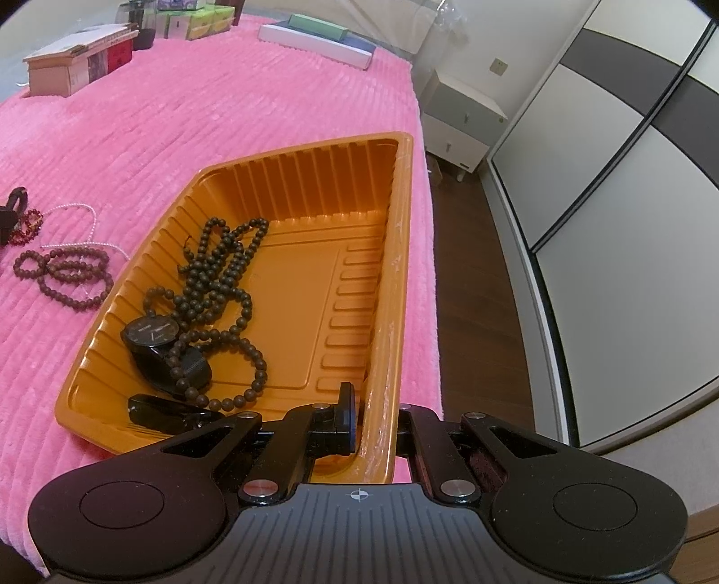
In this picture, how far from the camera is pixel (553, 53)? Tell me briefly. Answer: The distance between the lens and pixel (553, 53) is 124.2 cm.
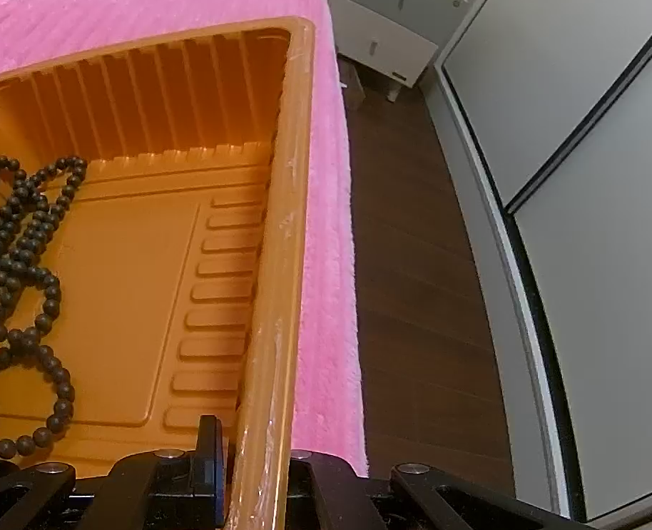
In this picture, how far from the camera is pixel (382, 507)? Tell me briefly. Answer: The distance between the lens and pixel (382, 507) is 8.3 cm.
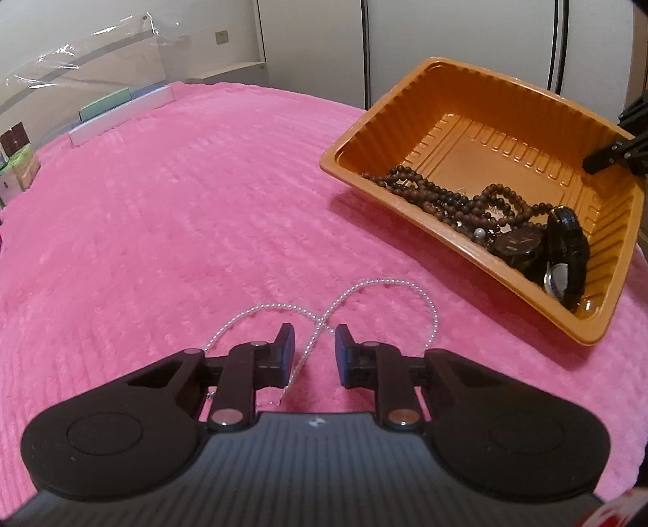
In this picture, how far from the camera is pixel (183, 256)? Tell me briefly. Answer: The distance between the lens and pixel (183, 256) is 25.4 cm.
